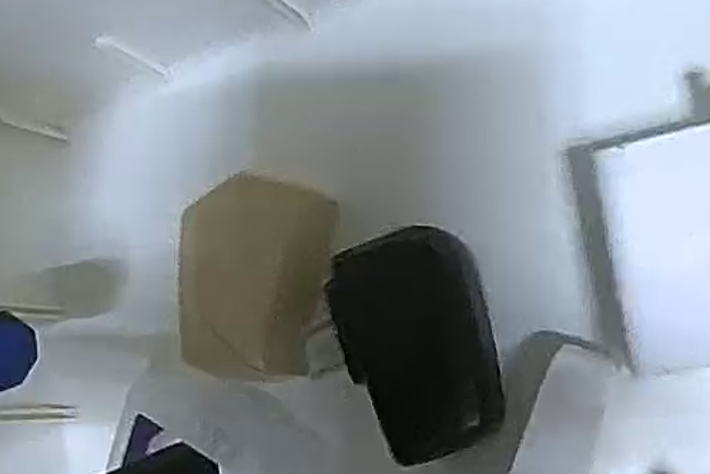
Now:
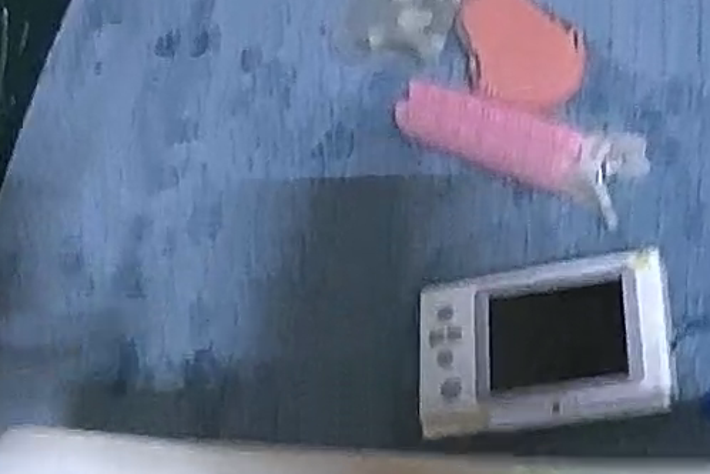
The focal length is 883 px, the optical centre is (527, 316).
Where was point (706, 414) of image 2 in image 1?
out of view
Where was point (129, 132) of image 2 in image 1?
out of view
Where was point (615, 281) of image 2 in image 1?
out of view
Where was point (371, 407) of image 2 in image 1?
out of view
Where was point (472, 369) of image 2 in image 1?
out of view
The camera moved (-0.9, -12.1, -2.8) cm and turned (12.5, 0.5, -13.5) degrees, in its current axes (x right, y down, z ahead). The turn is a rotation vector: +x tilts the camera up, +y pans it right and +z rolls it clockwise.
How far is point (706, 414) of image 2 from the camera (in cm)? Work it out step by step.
Match in image 1: out of view, so can't triangulate
Estimated depth ~ 29.5 cm
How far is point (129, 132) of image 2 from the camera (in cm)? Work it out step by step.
Match in image 1: out of view, so can't triangulate
Estimated depth ~ 41.2 cm
